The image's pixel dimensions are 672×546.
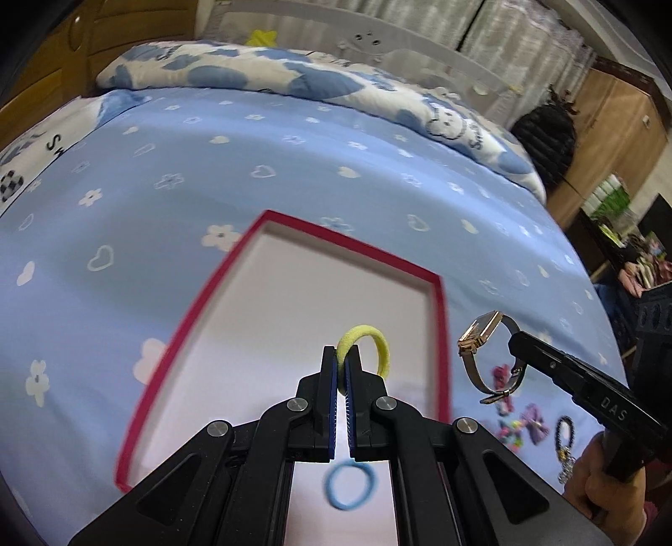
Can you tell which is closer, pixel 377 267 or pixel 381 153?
pixel 377 267

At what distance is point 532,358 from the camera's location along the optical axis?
14.0cm

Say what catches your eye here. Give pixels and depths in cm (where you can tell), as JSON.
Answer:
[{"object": "blue bedsheet", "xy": [293, 177], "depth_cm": 36.5}, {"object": "red tray", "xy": [441, 331], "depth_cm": 24.4}, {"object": "yellow hair tie", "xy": [370, 342]}, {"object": "bed", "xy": [167, 177], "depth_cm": 29.2}, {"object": "black jacket", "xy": [546, 139]}, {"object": "cloud-print quilt", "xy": [318, 80], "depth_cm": 64.0}]

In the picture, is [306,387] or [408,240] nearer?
[306,387]

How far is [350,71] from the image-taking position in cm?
72.8

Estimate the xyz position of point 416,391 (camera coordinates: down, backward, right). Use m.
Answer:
(0.092, -0.215, 0.069)

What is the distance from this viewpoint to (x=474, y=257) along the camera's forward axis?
384 millimetres

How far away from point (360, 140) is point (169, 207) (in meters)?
0.451

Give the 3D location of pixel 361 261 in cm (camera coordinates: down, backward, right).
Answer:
(-3.0, -28.7, 2.4)

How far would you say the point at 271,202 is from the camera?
31.5cm

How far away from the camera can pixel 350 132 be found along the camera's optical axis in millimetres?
561

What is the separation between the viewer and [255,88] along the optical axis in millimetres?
614

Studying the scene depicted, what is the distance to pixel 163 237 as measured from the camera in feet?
0.772

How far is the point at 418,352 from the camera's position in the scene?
0.243 meters

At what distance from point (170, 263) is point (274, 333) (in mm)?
130

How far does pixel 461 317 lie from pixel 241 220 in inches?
11.29

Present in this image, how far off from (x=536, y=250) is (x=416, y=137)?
0.516 m

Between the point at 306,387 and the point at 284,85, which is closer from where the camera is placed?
the point at 306,387
